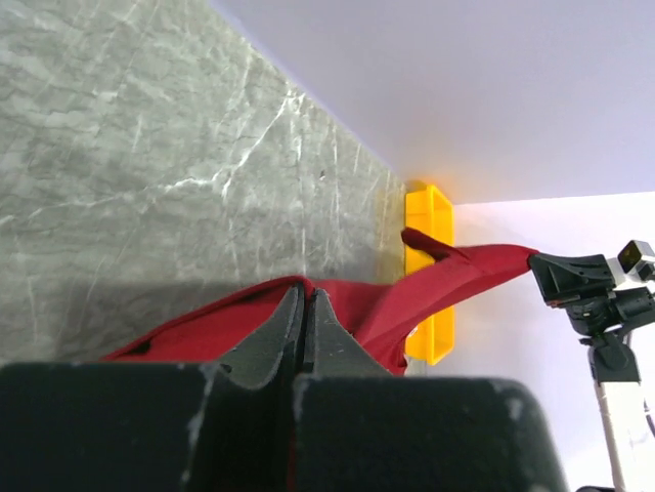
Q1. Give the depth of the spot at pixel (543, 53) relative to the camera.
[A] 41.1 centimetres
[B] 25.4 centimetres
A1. [A]

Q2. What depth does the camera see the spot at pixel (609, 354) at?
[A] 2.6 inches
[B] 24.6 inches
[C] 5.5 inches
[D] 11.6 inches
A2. [B]

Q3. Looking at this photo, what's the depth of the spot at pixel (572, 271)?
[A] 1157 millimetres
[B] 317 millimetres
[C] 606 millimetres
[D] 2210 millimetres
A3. [C]

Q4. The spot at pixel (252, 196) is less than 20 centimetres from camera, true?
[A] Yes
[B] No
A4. [B]

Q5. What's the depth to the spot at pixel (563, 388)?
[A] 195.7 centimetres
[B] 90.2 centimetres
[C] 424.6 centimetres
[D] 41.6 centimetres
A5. [B]

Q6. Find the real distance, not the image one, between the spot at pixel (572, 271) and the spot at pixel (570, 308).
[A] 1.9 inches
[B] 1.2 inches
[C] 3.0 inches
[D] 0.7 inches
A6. [C]

